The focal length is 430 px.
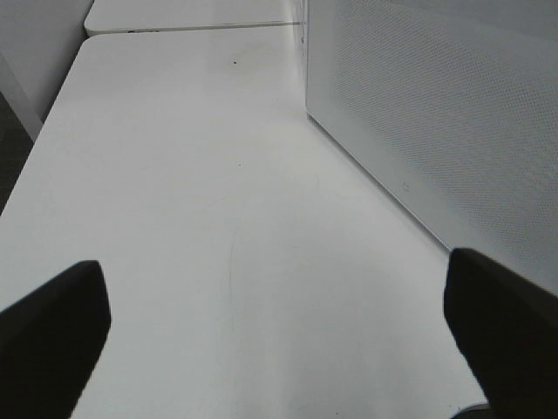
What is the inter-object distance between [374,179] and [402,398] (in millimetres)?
230

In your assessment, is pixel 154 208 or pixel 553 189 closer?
pixel 553 189

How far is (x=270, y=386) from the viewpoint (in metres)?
0.346

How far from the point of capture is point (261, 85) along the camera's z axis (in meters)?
0.608

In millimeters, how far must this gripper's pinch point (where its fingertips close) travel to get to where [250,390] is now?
258

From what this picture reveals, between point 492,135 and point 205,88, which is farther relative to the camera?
point 205,88

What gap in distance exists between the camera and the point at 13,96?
56.4 cm

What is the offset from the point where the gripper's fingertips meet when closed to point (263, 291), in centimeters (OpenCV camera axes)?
(-1.3, 6.2, 27.9)

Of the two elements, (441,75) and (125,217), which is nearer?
(441,75)

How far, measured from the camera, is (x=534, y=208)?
0.305 m

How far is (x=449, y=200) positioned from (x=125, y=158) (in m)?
0.365

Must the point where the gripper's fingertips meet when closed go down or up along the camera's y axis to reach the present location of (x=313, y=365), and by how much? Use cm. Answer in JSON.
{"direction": "down", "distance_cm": 11.2}

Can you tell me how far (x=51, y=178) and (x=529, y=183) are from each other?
18.91 inches

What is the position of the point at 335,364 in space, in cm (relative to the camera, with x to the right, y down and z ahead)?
(4.7, 14.3, 35.5)

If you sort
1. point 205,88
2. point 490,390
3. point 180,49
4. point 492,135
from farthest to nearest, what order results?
point 180,49
point 205,88
point 492,135
point 490,390

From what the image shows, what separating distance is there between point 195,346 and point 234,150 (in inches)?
9.44

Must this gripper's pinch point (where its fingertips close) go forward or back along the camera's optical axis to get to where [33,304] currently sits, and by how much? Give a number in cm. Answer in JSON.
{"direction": "back", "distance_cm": 2.8}

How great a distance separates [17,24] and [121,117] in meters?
0.171

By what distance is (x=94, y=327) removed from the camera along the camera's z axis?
113 mm

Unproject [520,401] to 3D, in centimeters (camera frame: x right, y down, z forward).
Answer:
(5.1, 4.4, 9.0)

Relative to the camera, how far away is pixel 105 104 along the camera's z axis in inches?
23.27

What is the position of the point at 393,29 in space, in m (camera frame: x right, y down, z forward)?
(0.095, -0.132, 0.356)

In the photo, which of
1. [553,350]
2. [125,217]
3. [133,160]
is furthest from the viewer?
[133,160]

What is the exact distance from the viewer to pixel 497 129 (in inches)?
12.05

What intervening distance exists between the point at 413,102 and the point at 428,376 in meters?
0.225

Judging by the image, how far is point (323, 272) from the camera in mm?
410

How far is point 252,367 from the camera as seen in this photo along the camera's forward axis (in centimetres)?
35.6
